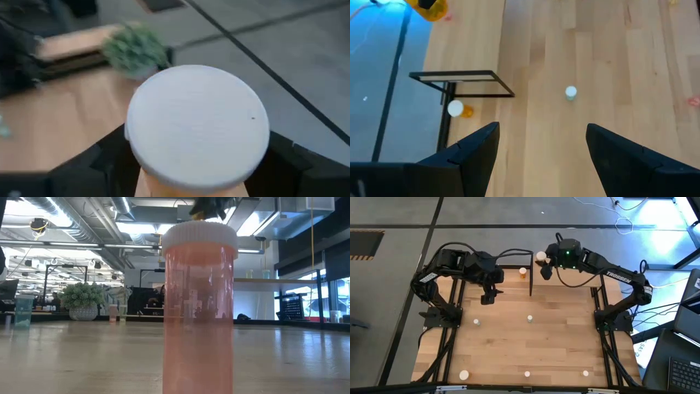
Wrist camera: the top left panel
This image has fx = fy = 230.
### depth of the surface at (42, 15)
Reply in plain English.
2.050 m.

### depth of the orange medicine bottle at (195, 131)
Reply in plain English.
0.076 m.

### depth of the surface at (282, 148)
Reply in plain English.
0.073 m.

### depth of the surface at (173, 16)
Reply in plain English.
2.443 m.

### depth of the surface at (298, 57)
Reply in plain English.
2.074 m.

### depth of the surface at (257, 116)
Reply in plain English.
0.080 m.

